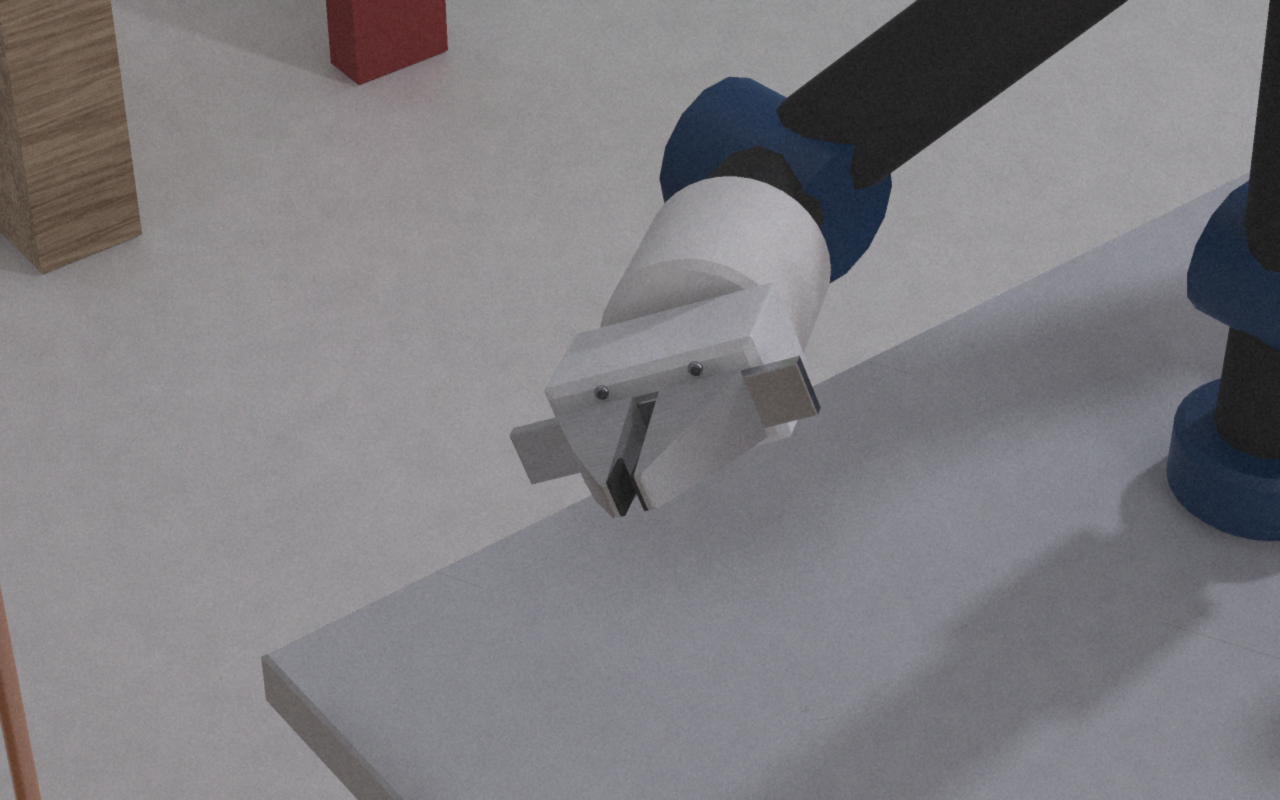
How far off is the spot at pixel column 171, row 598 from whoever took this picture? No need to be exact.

The spot at pixel column 171, row 598 sits about 241 centimeters away.

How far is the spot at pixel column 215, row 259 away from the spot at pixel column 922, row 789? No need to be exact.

That's roughly 180 centimeters.

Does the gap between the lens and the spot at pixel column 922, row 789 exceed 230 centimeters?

No

